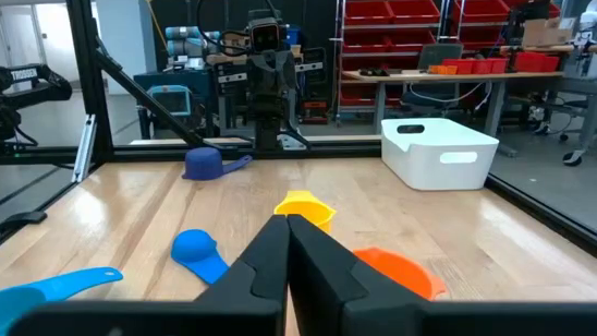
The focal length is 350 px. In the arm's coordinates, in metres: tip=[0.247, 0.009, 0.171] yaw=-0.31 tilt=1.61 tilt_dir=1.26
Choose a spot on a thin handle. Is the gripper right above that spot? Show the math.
Thin handle: pixel (70, 284)
Spot straight below the gripper: below the image
Offset right in the image ≈ -0.185 m
Offset up in the image ≈ 0.178 m
Image right, in the arm's axes = (cos(yaw), sin(yaw)) = (cos(-0.31), sin(-0.31)) = (0.952, -0.305)
Image up, in the arm's axes = (-sin(yaw), cos(yaw)) = (0.305, 0.952)
Move = offset right * image right + offset up * image up = -0.185 * (0.952, -0.305) + 0.178 * (0.305, 0.952) = (-0.122, 0.226) m
New position = tip + move = (0.247, 0.009) + (-0.122, 0.226) = (0.125, 0.235) m
Distance to move = sqrt((-0.122)^2 + 0.226^2) = 0.257 m
Lined up (within 0.02 m)? 0.257 >= 0.02, so no
